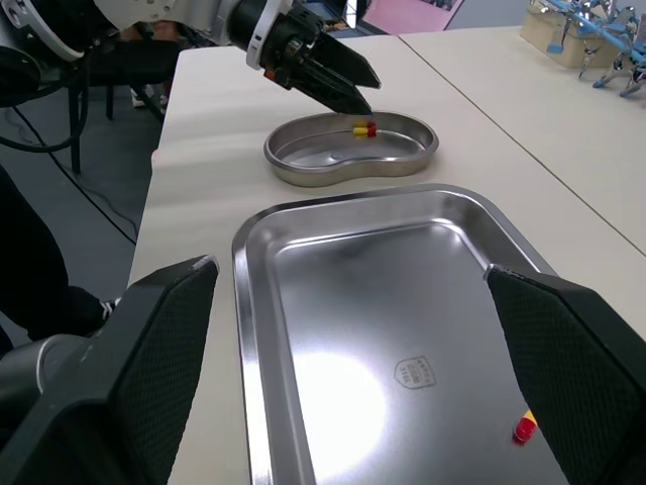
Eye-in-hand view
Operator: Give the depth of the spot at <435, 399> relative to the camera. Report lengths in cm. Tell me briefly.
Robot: About 22.5 centimeters from the camera.
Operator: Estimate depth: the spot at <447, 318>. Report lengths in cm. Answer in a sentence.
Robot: I'd estimate 26.5 centimeters.
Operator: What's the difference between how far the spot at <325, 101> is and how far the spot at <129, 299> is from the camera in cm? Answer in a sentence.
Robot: That's about 27.3 centimeters.
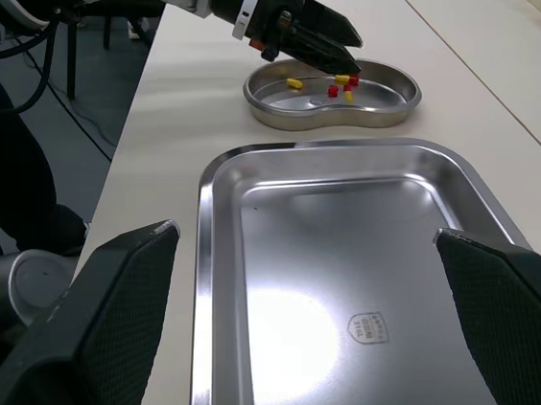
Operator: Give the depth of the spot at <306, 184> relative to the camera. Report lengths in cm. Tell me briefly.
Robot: About 30.3 centimeters from the camera.
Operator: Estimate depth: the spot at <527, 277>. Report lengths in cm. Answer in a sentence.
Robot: I'd estimate 6.7 centimeters.
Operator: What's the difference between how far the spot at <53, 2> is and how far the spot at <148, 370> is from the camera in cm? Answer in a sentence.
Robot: That's about 23.1 centimeters.
